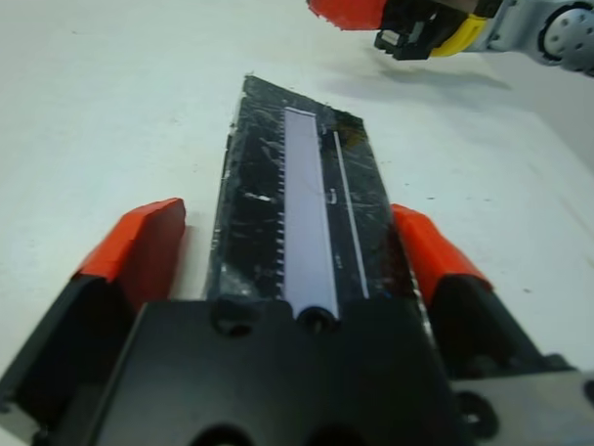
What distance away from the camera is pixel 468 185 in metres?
0.196

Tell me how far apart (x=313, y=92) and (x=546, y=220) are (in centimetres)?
18.0

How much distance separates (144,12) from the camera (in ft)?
0.881

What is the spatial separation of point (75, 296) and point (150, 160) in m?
0.107

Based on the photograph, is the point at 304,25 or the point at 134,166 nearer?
the point at 134,166

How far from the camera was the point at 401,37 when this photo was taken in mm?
242

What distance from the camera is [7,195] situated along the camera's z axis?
0.398ft

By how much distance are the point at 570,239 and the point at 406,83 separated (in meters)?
0.180

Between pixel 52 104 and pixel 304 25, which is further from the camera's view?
pixel 304 25

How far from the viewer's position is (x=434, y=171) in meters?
0.198

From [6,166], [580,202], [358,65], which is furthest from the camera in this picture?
[358,65]

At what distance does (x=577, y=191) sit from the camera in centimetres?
22.1

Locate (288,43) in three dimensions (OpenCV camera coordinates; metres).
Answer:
(-0.008, -0.172, 0.290)

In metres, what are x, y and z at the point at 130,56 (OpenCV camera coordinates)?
(-0.124, -0.124, 0.215)

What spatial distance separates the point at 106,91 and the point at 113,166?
0.072 metres

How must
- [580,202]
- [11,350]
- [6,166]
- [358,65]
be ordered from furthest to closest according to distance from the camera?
1. [358,65]
2. [580,202]
3. [6,166]
4. [11,350]

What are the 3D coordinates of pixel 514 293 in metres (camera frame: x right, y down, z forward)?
(0.104, 0.034, 0.145)

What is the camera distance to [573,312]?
0.146 m

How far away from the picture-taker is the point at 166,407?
4.2 centimetres

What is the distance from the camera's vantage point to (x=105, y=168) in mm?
143

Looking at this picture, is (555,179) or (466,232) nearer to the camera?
(466,232)

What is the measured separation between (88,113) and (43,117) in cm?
2.3

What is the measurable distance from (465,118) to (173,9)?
289mm
